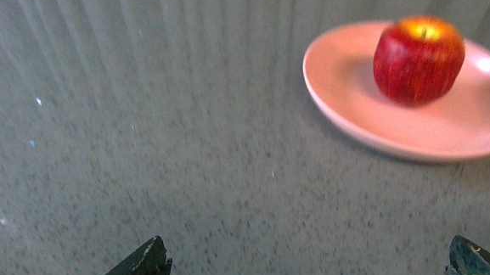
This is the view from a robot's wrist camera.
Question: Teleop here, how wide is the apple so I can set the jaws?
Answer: Around 68 mm across.

